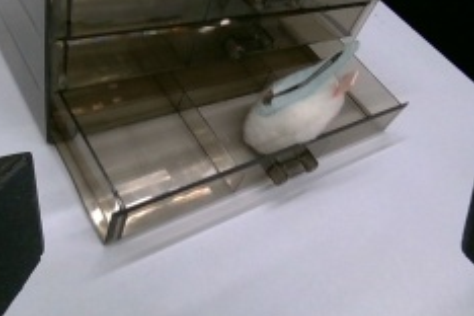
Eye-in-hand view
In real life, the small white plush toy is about 7.3 cm long.
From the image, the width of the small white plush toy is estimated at 3.9 cm.
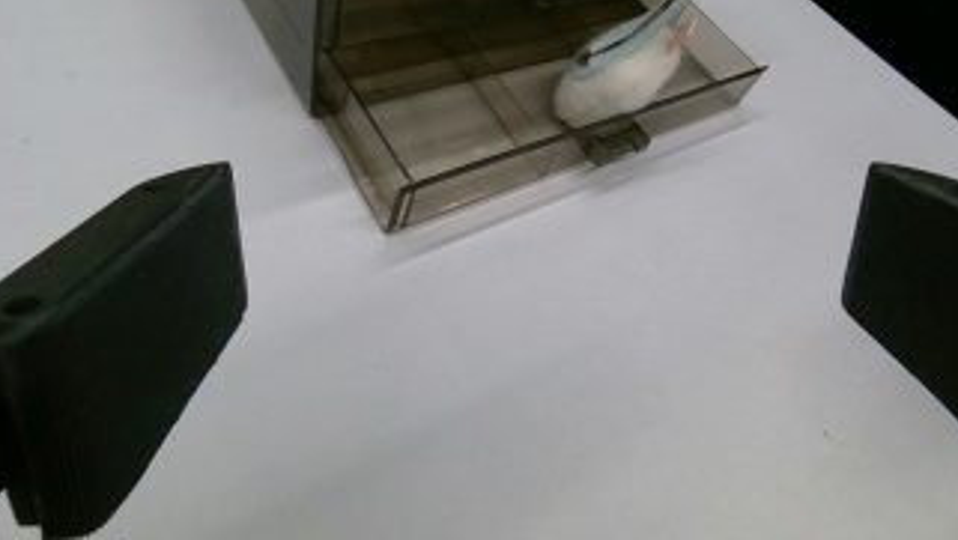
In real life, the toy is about 7.4 cm long.
